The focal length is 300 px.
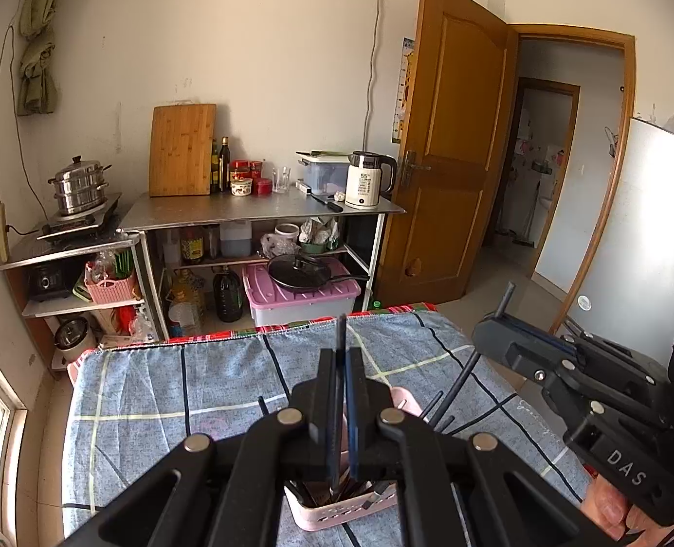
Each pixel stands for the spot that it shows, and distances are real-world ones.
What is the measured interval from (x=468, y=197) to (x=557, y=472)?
62.65 inches

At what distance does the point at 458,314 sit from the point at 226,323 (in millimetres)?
1484

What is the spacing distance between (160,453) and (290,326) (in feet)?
1.183

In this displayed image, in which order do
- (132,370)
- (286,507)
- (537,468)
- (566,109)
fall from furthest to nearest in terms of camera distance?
(566,109) > (132,370) > (537,468) > (286,507)

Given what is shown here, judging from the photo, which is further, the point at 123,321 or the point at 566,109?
the point at 566,109

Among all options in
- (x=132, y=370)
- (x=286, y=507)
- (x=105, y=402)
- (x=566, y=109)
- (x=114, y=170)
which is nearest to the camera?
(x=286, y=507)

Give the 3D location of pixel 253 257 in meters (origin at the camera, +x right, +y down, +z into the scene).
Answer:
(-0.417, -0.079, 1.465)

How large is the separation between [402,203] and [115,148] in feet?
4.814

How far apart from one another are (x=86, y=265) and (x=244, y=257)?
2.584 ft

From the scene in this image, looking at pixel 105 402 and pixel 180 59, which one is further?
pixel 180 59

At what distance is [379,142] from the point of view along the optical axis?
5.314 ft

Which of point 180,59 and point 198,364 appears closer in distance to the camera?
point 198,364

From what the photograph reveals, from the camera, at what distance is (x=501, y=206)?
309.3 cm

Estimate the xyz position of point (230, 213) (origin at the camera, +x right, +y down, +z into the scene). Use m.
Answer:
(-0.413, -0.233, 1.098)

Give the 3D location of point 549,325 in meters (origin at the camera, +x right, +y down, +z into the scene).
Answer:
(1.686, 0.401, 1.920)

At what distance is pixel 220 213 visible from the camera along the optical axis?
109.4cm

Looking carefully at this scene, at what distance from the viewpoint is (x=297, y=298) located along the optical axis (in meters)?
1.326

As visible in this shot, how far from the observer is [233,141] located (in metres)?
1.302

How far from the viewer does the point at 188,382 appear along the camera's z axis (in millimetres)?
422

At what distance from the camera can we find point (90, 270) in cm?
90.4

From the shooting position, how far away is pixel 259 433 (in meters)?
0.070

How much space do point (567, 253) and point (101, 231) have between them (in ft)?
10.852

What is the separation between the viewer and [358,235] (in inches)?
63.28
